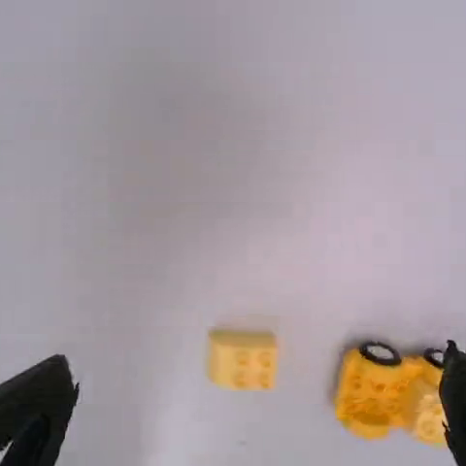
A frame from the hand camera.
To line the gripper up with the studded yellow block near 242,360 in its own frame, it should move 1.0 cm left and 11.4 cm down.
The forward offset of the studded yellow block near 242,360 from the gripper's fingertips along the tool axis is 12.2 cm.
